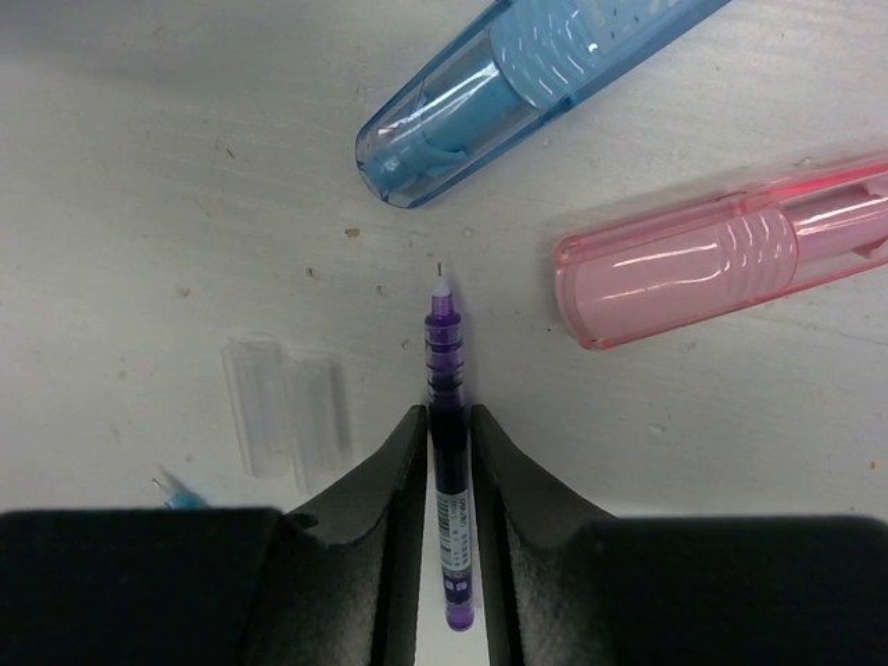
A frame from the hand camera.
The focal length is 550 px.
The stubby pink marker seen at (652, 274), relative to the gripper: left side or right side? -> Right.
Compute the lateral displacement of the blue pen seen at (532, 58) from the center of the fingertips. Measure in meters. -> Right by 0.016 m.
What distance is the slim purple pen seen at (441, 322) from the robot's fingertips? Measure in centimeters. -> 2.8 cm.
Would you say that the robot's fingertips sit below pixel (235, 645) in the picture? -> No.
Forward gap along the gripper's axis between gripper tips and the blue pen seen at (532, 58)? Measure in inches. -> 0.9 in.
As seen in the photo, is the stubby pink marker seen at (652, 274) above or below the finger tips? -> Above.
